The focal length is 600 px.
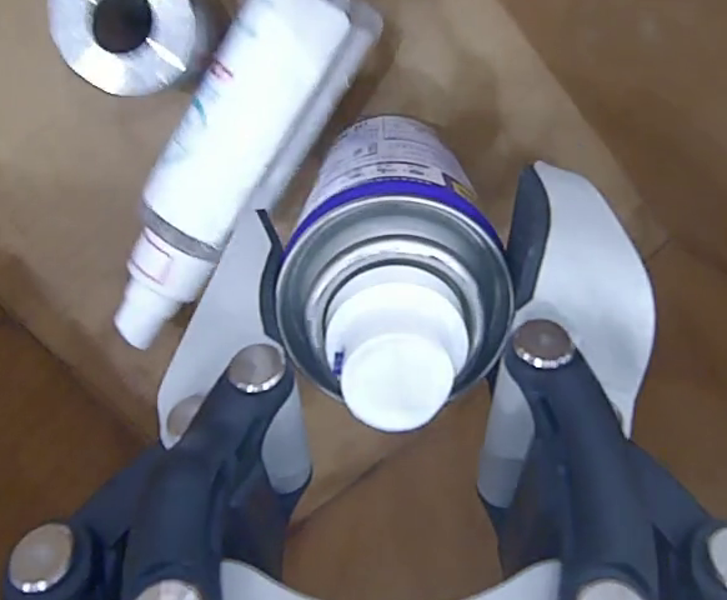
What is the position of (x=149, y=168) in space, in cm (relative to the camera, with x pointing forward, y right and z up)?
(22.5, -8.0, 4.6)

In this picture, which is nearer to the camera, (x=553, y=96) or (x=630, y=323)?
(x=630, y=323)

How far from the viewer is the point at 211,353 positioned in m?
0.10

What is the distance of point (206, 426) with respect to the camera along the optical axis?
0.285 feet

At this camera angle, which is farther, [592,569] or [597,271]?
[597,271]

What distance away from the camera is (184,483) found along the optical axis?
80 mm

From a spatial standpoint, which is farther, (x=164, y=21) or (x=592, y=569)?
(x=164, y=21)

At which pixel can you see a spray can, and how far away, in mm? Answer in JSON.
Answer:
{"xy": [389, 279], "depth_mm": 92}

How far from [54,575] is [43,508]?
0.16m

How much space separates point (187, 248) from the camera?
202mm

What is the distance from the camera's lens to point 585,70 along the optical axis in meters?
0.17

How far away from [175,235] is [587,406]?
0.497ft

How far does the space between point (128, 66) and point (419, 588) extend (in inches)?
6.94

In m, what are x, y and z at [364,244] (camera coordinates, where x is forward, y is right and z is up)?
(0.097, 0.000, 0.008)

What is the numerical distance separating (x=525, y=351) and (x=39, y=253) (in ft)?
0.69

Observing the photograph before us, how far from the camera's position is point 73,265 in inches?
9.42

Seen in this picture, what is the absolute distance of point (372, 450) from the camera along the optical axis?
0.872ft

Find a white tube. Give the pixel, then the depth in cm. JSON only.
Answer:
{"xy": [236, 125], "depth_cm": 18.0}

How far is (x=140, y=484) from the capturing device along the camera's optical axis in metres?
0.09
